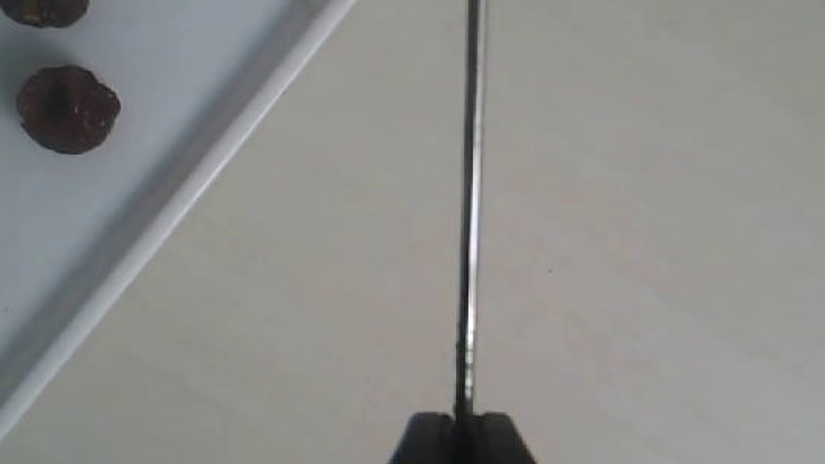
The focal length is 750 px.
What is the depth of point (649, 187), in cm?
27.1
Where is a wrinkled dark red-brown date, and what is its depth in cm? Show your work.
Position in the image: (68, 109)
Edge pixels: (38, 143), (94, 76)
Span in the image = sqrt((94 - 38)^2 + (143 - 76)^2) = 87 px
Real span: about 2.7 cm
Depth = focal length * real span / span in the image = 750 * 2.7 / 87 = 23.3 cm
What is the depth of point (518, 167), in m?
0.267
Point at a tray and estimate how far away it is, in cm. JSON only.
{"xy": [193, 29], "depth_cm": 25.6}
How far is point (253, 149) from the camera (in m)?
0.259
